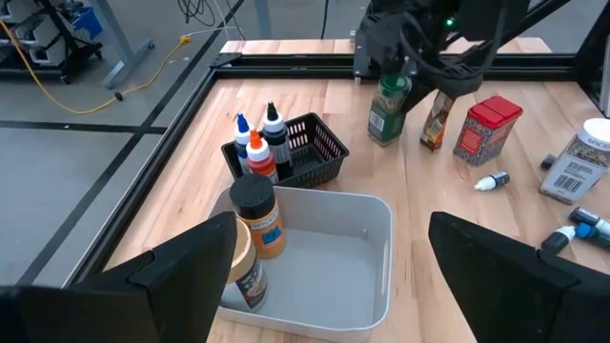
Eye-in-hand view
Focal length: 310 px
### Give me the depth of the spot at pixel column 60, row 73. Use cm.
Roughly 233.6 centimeters.

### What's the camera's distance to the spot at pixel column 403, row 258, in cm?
36.9 centimeters.

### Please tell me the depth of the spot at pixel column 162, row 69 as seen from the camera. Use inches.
It's about 97.1 inches away.

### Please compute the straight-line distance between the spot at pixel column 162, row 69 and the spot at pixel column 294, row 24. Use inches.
Best guess: 48.7 inches.

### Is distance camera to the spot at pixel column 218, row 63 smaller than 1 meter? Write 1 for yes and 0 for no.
1

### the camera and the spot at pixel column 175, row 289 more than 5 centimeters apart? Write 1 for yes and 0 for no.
1

